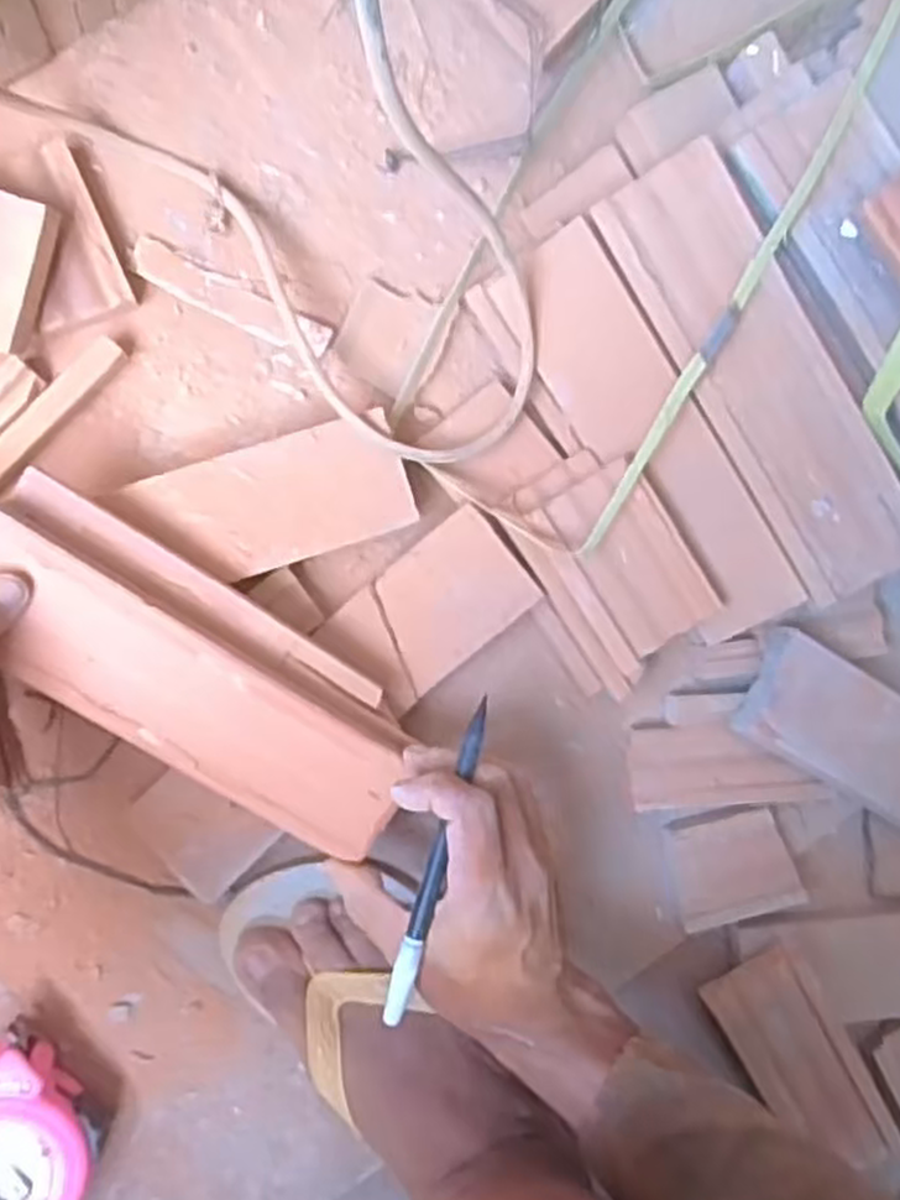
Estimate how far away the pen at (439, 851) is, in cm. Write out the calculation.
Edge pixels: (487, 695), (389, 1028)
Real span across the line of sight ~ 15.8 cm
Apparent span = sqrt((487 - 389)**2 + (1028 - 695)**2) = 347 px
Focal length ~ 930 px
Distance = focal length * real span / apparent span = 930 * 15.8 / 347 = 42.3 cm
